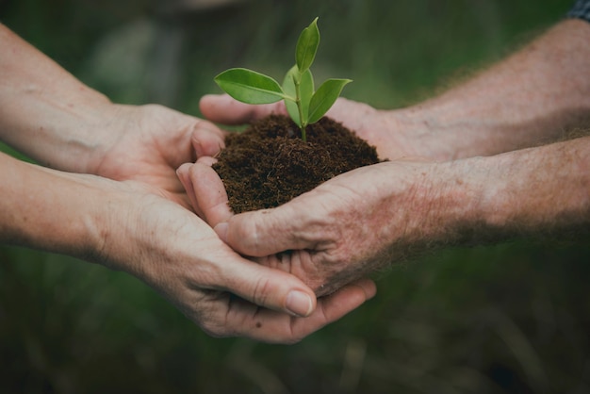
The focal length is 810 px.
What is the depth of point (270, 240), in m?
0.464
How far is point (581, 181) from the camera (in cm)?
47.6
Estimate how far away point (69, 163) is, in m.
0.562
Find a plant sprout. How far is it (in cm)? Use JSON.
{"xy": [291, 85], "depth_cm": 53.4}
